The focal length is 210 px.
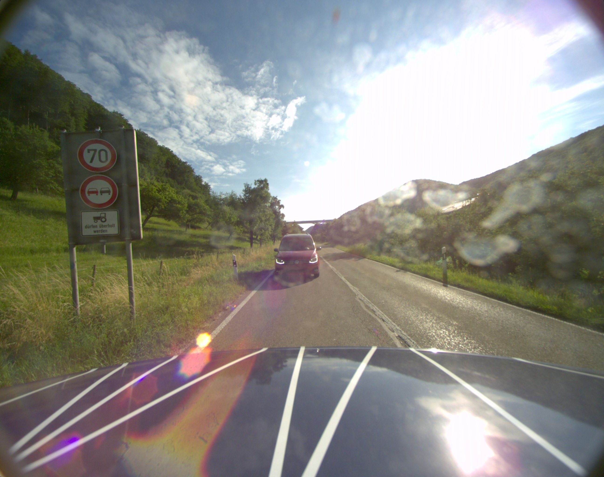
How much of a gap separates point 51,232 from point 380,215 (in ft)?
91.2

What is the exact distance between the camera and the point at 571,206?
292 inches

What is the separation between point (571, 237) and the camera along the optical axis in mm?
5599

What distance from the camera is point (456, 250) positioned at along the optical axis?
12.7 m

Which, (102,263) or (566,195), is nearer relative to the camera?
(566,195)

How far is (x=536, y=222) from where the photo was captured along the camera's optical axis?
8.02m

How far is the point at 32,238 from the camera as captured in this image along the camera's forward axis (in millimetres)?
12569

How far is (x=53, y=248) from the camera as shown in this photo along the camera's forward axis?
11.8 metres

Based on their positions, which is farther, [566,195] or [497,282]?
[497,282]

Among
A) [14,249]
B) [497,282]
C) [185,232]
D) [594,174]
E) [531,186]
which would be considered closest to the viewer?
[594,174]

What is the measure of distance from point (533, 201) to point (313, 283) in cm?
886

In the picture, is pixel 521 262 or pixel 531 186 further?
pixel 531 186

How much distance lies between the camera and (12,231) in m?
12.9

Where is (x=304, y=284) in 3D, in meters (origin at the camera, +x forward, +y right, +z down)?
(7.86, 0.06, 1.60)

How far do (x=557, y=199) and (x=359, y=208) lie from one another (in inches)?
705

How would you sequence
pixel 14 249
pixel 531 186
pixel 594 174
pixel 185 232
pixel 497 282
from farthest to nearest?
1. pixel 185 232
2. pixel 497 282
3. pixel 14 249
4. pixel 531 186
5. pixel 594 174

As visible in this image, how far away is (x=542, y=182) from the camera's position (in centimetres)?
887

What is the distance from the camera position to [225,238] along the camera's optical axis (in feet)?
108

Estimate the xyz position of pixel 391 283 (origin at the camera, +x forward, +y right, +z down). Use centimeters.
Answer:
(747, 312, 149)

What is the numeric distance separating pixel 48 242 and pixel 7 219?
5444 millimetres

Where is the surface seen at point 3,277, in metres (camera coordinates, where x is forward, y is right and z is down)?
(8.15, -11.49, 1.42)

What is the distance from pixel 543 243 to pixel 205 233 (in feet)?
115

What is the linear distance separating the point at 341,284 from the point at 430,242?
30.3 feet
